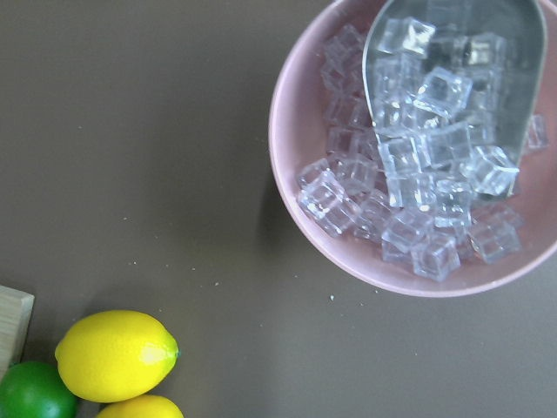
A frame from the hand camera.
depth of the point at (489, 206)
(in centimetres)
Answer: Approximately 27.3 cm
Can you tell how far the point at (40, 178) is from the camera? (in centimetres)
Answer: Approximately 35.5 cm
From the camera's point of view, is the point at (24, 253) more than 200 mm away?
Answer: Yes
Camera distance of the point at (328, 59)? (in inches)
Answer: Approximately 11.2 in
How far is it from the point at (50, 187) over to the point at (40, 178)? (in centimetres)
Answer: Approximately 1.2 cm
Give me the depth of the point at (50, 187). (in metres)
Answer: Approximately 0.354 m
